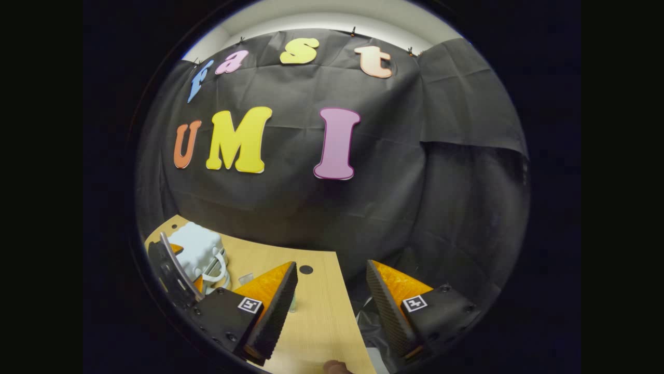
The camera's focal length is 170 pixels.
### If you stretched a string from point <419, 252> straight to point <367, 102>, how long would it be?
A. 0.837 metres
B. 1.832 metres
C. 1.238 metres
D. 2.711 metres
A

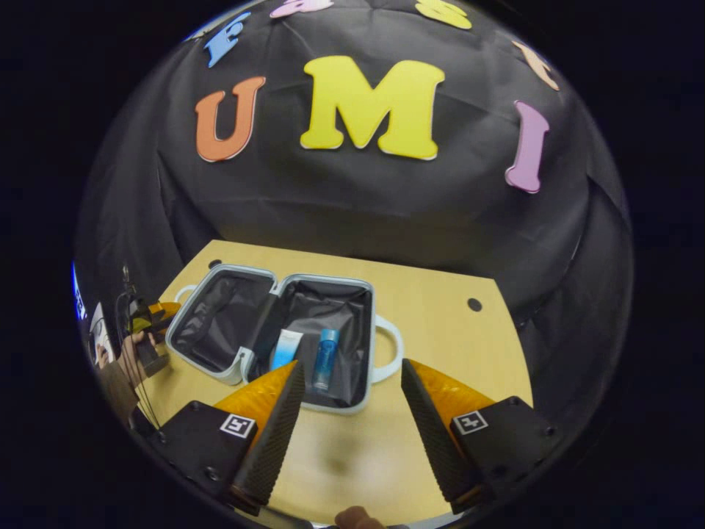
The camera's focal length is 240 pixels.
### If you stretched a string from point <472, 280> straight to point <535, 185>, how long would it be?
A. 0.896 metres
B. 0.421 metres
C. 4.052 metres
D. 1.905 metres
B

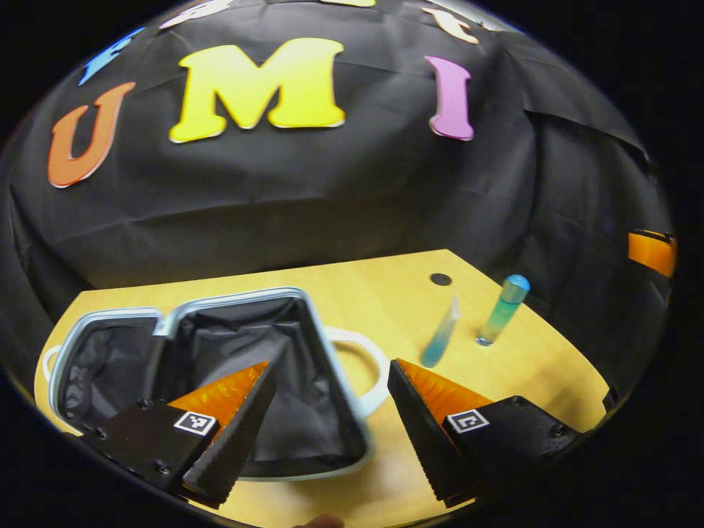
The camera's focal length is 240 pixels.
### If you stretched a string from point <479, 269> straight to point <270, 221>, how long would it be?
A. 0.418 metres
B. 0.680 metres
B

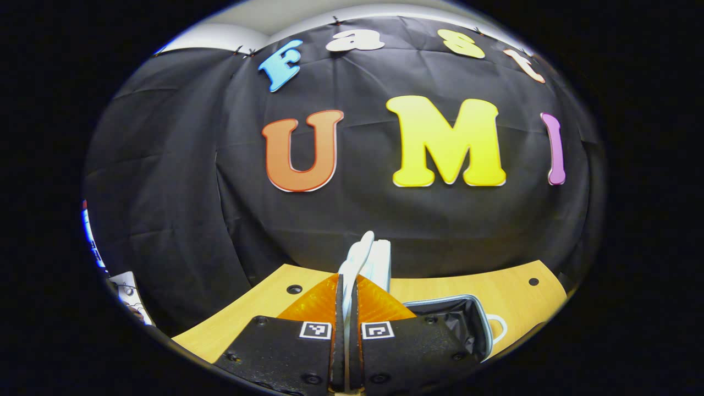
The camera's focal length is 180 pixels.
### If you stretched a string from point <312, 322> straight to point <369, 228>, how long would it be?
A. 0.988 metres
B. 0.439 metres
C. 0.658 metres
B

